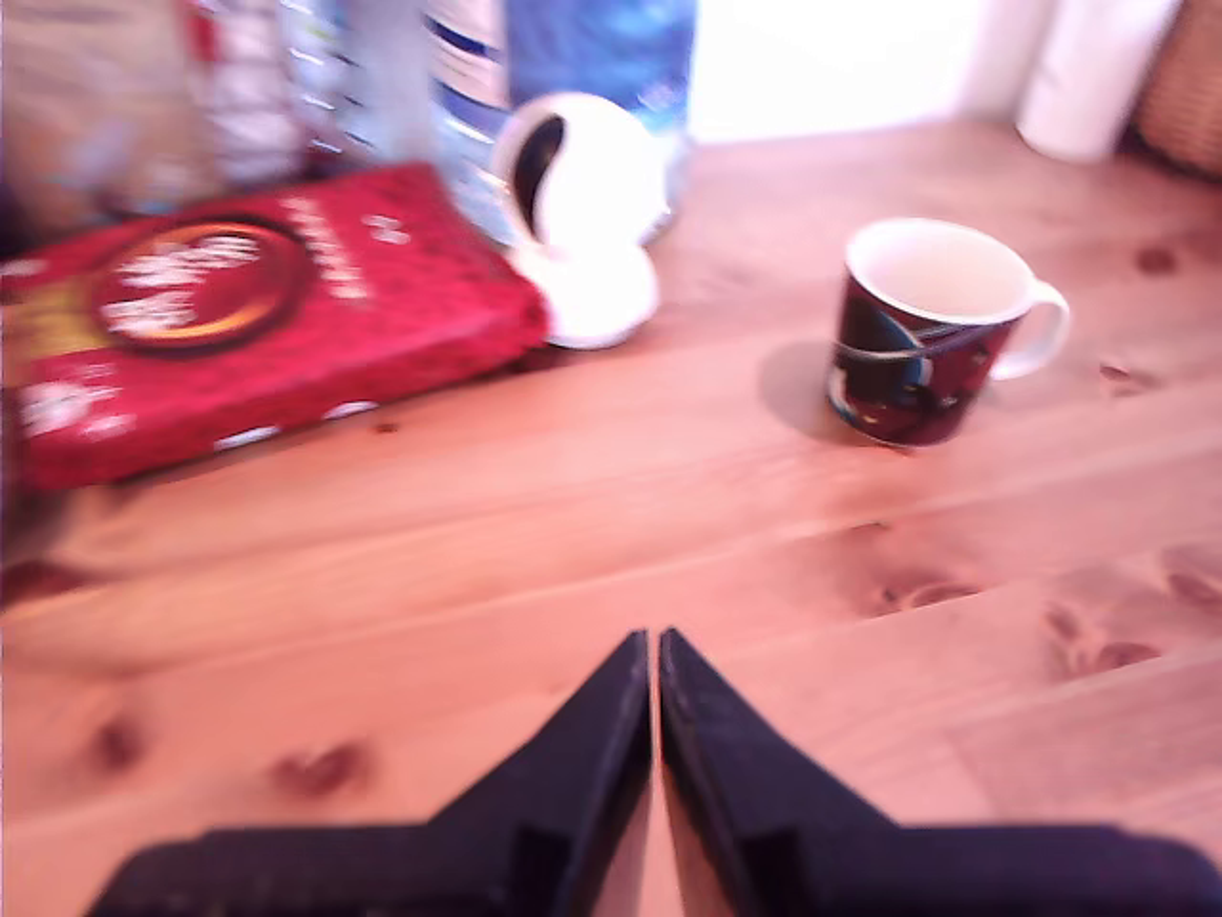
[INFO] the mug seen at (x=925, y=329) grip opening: 10.8 centimetres
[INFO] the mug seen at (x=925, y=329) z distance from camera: 36.5 centimetres
